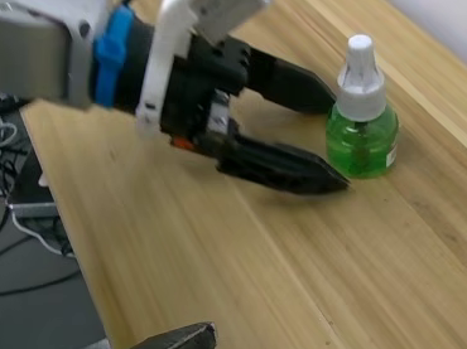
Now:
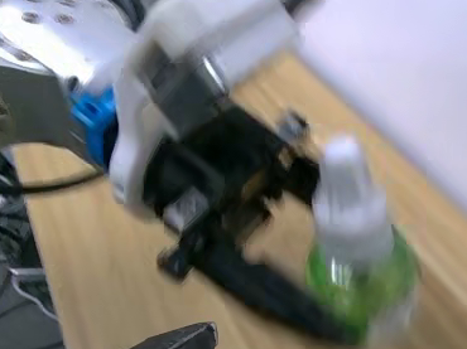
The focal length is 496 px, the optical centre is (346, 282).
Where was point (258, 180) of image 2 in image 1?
moved
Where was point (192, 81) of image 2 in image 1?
moved
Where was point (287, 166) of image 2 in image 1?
moved
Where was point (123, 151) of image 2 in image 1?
moved
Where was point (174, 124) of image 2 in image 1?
moved
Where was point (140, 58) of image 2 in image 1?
moved
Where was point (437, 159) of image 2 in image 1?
out of view
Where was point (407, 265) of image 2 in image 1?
moved
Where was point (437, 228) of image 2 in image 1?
out of view
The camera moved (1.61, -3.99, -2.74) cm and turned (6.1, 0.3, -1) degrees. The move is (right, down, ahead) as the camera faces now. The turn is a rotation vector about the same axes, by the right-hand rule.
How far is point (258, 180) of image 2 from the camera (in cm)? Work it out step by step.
In image 1: it moved, so can't triangulate
Depth ≈ 19.4 cm
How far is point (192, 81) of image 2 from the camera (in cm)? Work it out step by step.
In image 1: it moved, so can't triangulate
Depth ≈ 13.5 cm
